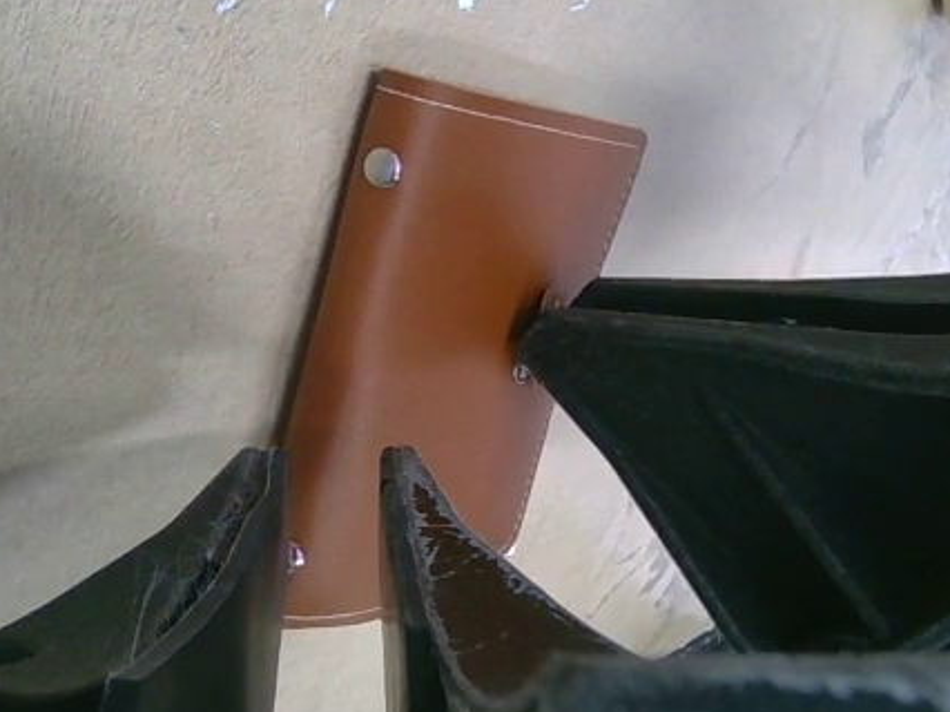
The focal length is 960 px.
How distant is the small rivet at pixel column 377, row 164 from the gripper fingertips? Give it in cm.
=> 5cm.
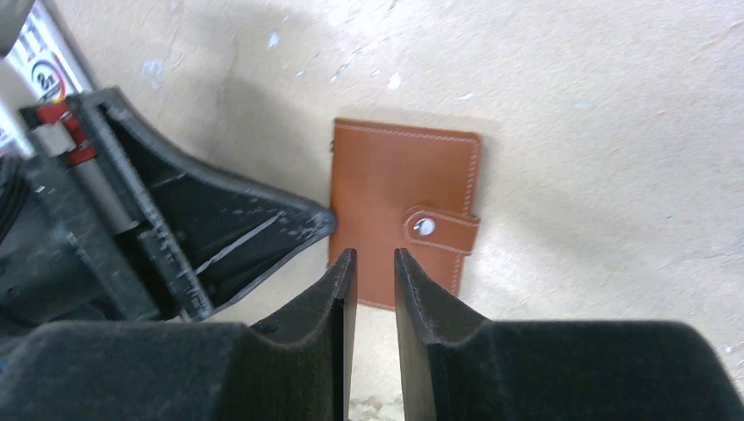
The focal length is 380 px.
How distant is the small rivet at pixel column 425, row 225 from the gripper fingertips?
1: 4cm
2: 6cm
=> 2
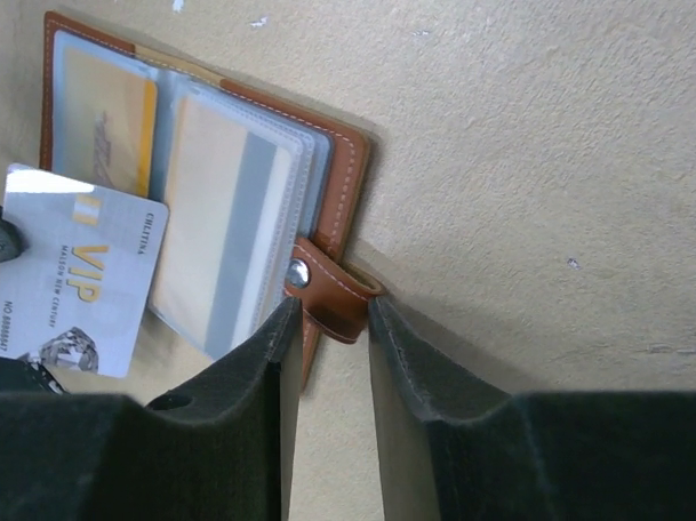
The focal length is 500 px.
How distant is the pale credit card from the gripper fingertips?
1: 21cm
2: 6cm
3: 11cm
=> 3
